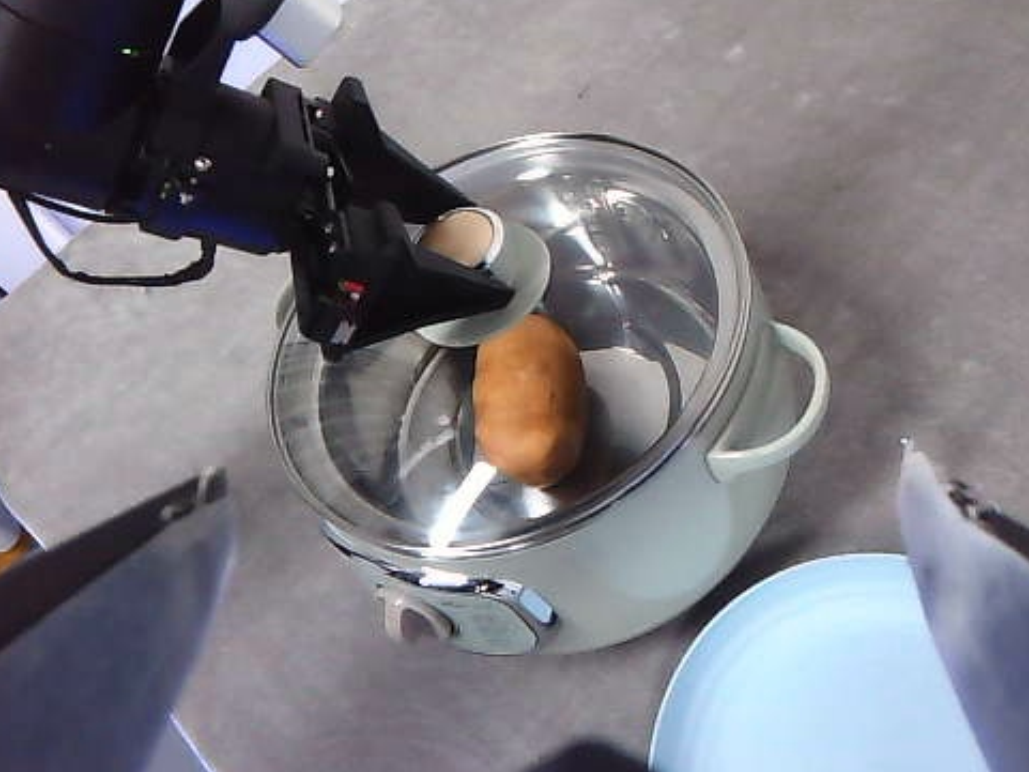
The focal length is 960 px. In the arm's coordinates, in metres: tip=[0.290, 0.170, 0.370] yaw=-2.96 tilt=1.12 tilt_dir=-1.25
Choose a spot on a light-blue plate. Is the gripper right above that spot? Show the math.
Light-blue plate: pixel (807, 713)
Going straight down, the gripper lands: below the picture
Gap right in the picture ≈ 0.019 m
Gap up in the picture ≈ 0.085 m
Picture right, in the arm's axes = (cos(yaw), sin(yaw)) = (cos(-2.96), sin(-2.96)) = (-0.984, -0.181)
Picture up, in the arm's axes = (-sin(yaw), cos(yaw)) = (0.181, -0.984)
Move = gap right × picture right + gap up × picture up = 0.019 × (-0.984, -0.181) + 0.085 × (0.181, -0.984) = (-0.003, -0.087) m
New position = tip + move = (0.290, 0.170) + (-0.003, -0.087) = (0.287, 0.083) m
Length of the move = √((-0.003)² + (-0.087)²) = 0.087 m
Lined up (within 0.02 m)? 0.087 ≥ 0.02, so no
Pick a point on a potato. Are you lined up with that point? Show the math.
Potato: pixel (527, 381)
Going straight down, the gripper lands: below the picture
Gap right in the picture ≈ -0.088 m
Gap up in the picture ≈ 0.217 m
Picture right, in the arm's axes = (cos(yaw), sin(yaw)) = (cos(-2.96), sin(-2.96)) = (-0.984, -0.181)
Picture up, in the arm's axes = (-sin(yaw), cos(yaw)) = (0.181, -0.984)
Move = gap right × picture right + gap up × picture up = -0.088 × (-0.984, -0.181) + 0.217 × (0.181, -0.984) = (0.126, -0.198) m
New position = tip + move = (0.290, 0.170) + (0.126, -0.198) = (0.416, -0.028) m
Length of the move = √(0.126² + (-0.198)²) = 0.235 m
Lined up (within 0.02 m)? 0.235 ≥ 0.02, so no
